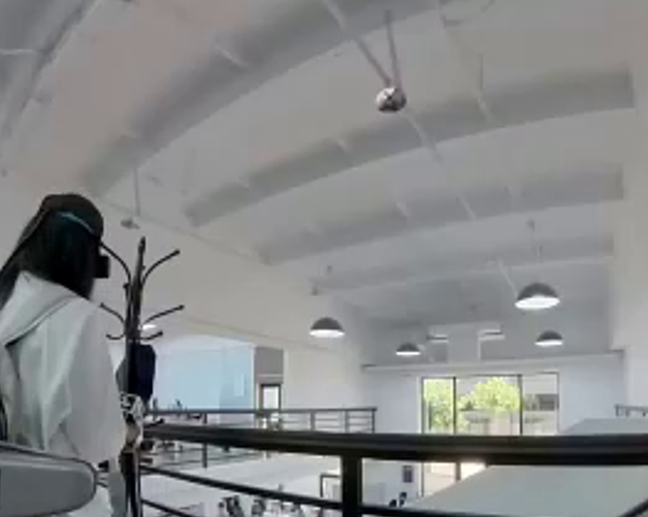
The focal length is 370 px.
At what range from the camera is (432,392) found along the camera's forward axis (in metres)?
6.301

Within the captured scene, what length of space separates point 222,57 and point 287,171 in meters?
1.853

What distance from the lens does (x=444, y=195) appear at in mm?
5051

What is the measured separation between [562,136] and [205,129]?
3.832 metres

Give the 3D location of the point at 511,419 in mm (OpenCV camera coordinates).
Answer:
(3196, 2676, 5397)

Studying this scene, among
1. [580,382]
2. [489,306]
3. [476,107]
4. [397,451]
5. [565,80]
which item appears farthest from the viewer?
[489,306]

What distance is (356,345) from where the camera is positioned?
6815 mm

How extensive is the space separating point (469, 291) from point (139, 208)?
555.2 cm

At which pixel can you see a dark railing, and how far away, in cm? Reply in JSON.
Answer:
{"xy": [604, 451], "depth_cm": 65.2}

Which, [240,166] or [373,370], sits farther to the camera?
[373,370]

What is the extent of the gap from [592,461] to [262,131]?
432.2 centimetres

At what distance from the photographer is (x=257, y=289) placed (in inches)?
262.32

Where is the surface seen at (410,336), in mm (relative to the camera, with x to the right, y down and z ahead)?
(1631, 1447, 6895)

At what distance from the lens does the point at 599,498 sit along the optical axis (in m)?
1.569

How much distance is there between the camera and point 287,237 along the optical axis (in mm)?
6472

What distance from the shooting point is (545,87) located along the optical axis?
3.155 m

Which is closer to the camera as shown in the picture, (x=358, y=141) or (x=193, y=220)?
(x=358, y=141)

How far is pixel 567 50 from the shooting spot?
8.960 feet
